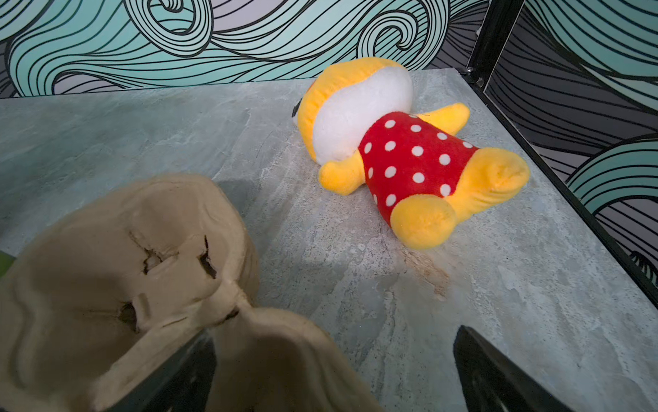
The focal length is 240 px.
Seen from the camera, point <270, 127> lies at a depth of 30.0 cm.
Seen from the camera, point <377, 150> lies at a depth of 18.7 cm.
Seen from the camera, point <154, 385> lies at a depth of 7.1 cm.
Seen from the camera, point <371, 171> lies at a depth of 18.8 cm.
